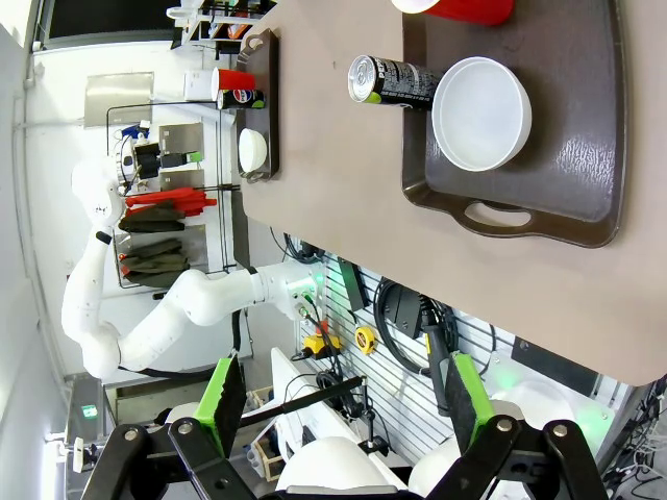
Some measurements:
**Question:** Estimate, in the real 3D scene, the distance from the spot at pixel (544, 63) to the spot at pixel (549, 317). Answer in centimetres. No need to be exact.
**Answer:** My estimate is 26 centimetres.

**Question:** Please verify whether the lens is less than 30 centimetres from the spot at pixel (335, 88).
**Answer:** No.

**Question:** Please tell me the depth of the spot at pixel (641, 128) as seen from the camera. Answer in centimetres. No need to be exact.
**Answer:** It's about 23 centimetres away.

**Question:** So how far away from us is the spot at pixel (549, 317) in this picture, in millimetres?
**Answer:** The camera is 348 millimetres from the spot at pixel (549, 317).

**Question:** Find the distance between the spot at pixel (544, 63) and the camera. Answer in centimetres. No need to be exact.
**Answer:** 30 centimetres.

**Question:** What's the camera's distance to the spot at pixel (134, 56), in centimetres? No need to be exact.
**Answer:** The camera is 317 centimetres from the spot at pixel (134, 56).

